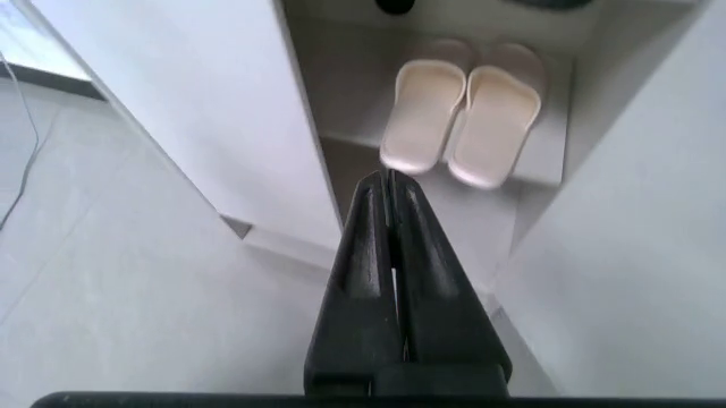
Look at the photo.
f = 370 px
What distance is the spot at pixel (x=226, y=295) from the camera at in inches? Number only. 33.3
Now find how far the spot at pixel (x=76, y=209) is from the spot at pixel (x=226, y=295). (in inches) Number only. 21.3
Depth comparison between the spot at pixel (x=285, y=45) and the spot at pixel (x=309, y=290): which is farther? spot at pixel (x=309, y=290)
